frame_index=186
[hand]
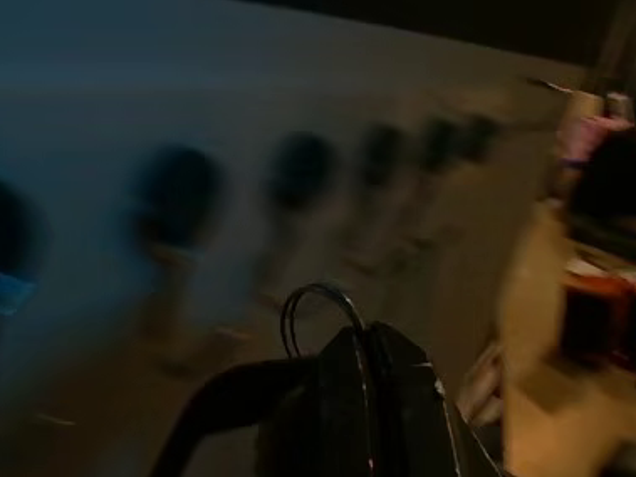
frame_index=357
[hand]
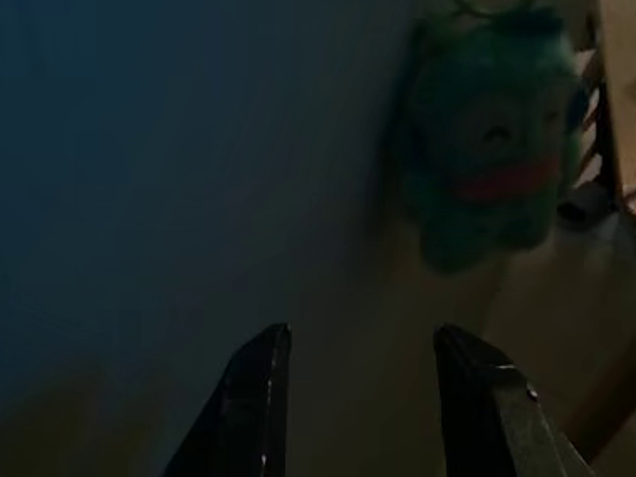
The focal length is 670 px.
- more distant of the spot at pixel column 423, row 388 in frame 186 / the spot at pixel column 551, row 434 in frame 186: The spot at pixel column 551, row 434 in frame 186
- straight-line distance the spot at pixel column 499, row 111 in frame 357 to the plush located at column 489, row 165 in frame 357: 2.2 cm
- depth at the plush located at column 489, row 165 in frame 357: 26.0 cm
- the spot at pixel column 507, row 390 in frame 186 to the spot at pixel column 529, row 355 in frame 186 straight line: 8.6 cm
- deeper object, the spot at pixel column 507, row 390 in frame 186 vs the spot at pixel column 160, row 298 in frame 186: The spot at pixel column 507, row 390 in frame 186
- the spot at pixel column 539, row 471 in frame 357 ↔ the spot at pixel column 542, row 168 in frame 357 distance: 21.6 cm
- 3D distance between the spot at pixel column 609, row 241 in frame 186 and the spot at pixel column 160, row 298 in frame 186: 98.2 cm
